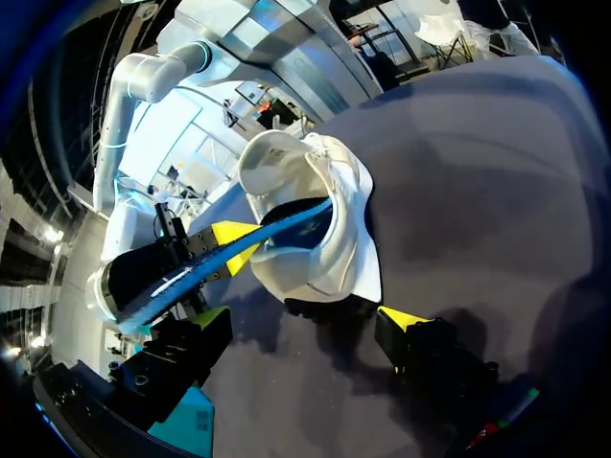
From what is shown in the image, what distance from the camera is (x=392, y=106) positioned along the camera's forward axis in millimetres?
315

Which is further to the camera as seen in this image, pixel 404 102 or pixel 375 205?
pixel 404 102

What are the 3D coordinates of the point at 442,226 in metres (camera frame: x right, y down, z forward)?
(0.140, -0.003, 0.174)

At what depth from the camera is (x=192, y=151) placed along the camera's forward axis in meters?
2.85

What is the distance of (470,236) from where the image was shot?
14.8cm

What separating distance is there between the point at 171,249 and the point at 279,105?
260.6 cm

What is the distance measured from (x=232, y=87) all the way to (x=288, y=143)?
301.1 centimetres

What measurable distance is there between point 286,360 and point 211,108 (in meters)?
3.30

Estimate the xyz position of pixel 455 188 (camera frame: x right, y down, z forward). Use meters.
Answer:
(0.167, -0.047, 0.178)

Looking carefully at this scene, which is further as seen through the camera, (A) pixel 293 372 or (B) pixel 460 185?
(A) pixel 293 372

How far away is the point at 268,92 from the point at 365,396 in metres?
2.89

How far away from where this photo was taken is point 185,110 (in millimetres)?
1572

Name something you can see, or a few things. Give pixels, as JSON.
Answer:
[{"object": "shoe", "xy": [330, 224]}]

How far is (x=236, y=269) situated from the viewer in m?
0.16

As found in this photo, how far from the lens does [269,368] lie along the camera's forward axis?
22.6 cm

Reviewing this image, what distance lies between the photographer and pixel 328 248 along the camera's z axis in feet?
0.52

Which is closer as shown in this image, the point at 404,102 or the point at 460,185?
the point at 460,185

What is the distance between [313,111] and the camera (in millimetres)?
760
